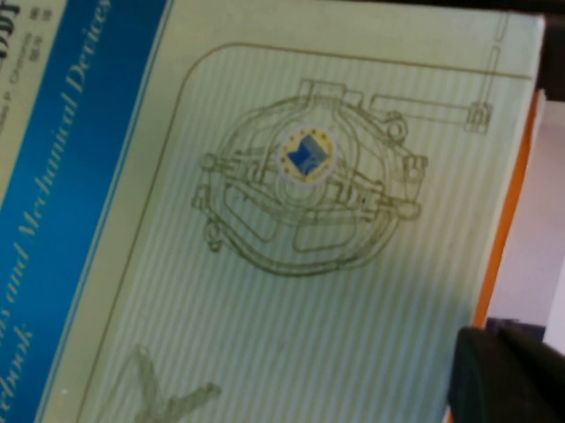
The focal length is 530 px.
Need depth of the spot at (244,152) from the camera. 14.1 cm.
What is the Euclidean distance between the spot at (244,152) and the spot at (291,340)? 5.0 cm.
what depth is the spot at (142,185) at 14.9 cm.
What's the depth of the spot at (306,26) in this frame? 14.2 cm.
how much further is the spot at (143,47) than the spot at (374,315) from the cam 3.0 cm.
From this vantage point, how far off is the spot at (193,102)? 14.8 cm.
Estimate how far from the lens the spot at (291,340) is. 13.0 cm.
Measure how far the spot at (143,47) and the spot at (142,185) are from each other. 4.1 cm.
